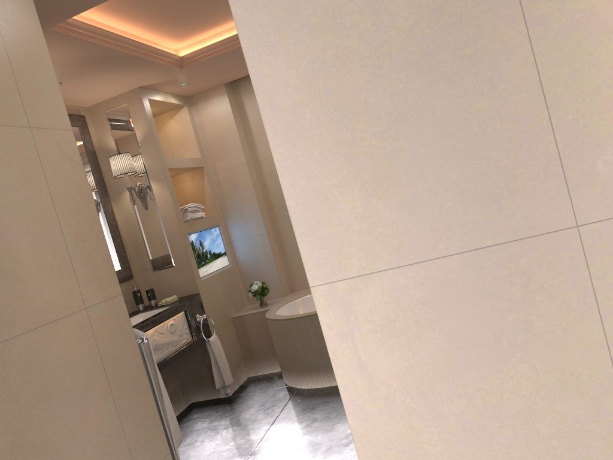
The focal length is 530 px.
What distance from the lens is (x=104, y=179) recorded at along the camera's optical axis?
4.17 m

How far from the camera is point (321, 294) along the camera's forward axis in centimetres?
92

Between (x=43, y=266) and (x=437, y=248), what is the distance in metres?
1.33

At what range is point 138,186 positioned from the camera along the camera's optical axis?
13.6 feet

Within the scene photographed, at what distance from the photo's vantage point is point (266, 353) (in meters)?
4.46

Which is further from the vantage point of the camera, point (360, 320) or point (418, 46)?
point (360, 320)

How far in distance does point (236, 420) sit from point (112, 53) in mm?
2510

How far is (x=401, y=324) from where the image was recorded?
2.92 feet

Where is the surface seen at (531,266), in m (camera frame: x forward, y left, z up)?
(0.82, -0.35, -0.06)

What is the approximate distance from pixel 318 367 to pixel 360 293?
3004 mm

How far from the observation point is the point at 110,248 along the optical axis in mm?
4010

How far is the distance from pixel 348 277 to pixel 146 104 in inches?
142

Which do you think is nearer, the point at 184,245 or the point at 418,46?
the point at 418,46

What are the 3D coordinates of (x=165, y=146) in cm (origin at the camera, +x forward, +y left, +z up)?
(481, 128, 76)

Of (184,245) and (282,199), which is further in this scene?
(282,199)

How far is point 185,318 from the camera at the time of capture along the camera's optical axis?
382 cm

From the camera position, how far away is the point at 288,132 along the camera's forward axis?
2.96 feet

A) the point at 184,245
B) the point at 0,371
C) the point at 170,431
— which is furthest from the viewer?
the point at 184,245

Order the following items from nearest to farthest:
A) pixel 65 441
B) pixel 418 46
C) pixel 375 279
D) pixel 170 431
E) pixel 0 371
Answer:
pixel 418 46 → pixel 375 279 → pixel 0 371 → pixel 65 441 → pixel 170 431

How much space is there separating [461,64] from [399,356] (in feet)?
1.57

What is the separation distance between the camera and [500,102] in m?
0.80

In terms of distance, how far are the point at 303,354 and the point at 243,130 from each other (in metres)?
2.12

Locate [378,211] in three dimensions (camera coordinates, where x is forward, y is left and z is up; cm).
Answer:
(88, -12, 3)
